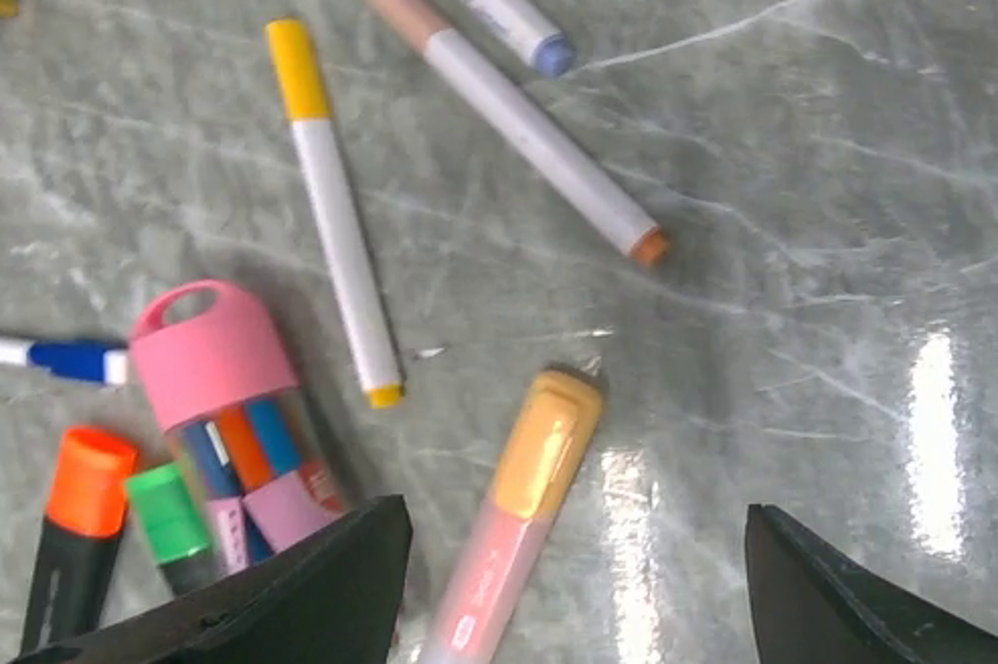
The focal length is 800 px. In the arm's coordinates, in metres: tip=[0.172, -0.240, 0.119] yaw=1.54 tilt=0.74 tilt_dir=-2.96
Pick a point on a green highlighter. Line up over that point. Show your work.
Green highlighter: at (175, 531)
Spot straight below the gripper: (653, 429)
Error right in the image ≈ -0.163 m
Error up in the image ≈ -0.039 m
Image right, in the arm's axes = (cos(yaw), sin(yaw)) = (cos(1.54), sin(1.54)) = (0.031, 1.000)
Image up, in the arm's axes = (-sin(yaw), cos(yaw)) = (-1.000, 0.031)
Move = error right × image right + error up × image up = -0.163 × (0.031, 1.000) + (-0.039) × (-1.000, 0.031) = (0.034, -0.164) m
Target = tip + move = (0.172, -0.240) + (0.034, -0.164) = (0.206, -0.404) m
Length of the move = √(0.034² + (-0.164)²) = 0.167 m
Lined up already (within 0.02 m)? 0.167 ≥ 0.02, so no
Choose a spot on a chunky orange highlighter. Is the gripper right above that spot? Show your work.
Chunky orange highlighter: at (549, 442)
Spot straight below the gripper: (653, 429)
Error right in the image ≈ -0.030 m
Error up in the image ≈ -0.002 m
Image right, in the arm's axes = (cos(yaw), sin(yaw)) = (cos(1.54), sin(1.54)) = (0.031, 1.000)
Image up, in the arm's axes = (-sin(yaw), cos(yaw)) = (-1.000, 0.031)
Move = error right × image right + error up × image up = -0.030 × (0.031, 1.000) + (-0.002) × (-1.000, 0.031) = (0.001, -0.030) m
Target = tip + move = (0.172, -0.240) + (0.001, -0.030) = (0.173, -0.270) m
Length of the move = √(0.001² + (-0.030)²) = 0.030 m
Lined up (within 0.02 m)? 0.030 ≥ 0.02, so no
